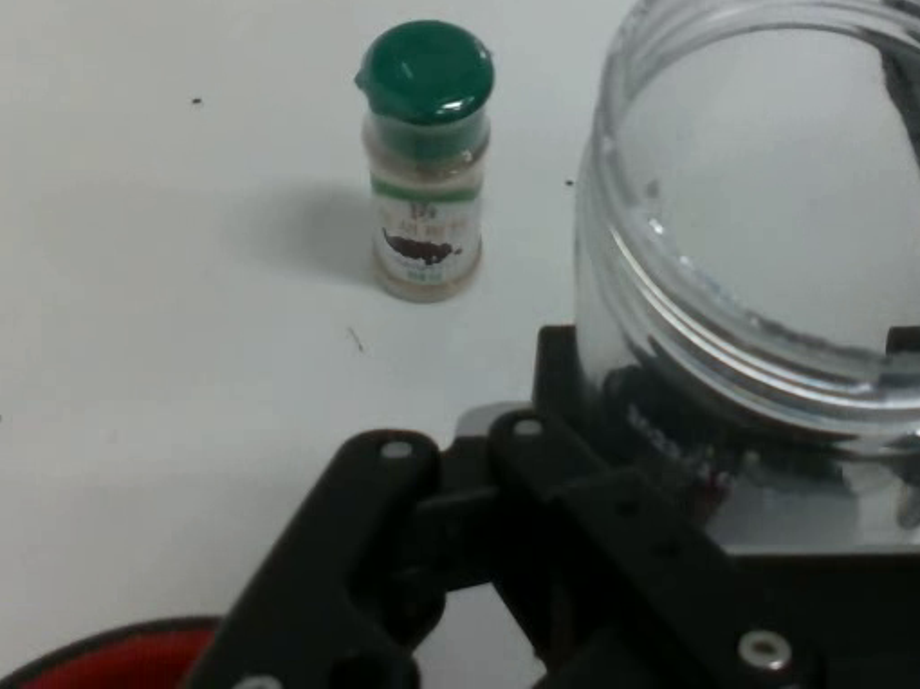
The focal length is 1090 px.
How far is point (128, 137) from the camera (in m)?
0.407
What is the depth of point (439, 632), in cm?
32.6
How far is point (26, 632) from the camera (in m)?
0.319
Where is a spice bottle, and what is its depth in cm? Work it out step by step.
Location: (426, 71)
Edge pixels: (368, 160), (482, 160)
Span in the image = 482 − 368 = 114 px
Real span ≈ 3.3 cm
Distance from the camera = focal length × real span / span in the image = 1090 × 3.3 / 114 = 31.6 cm
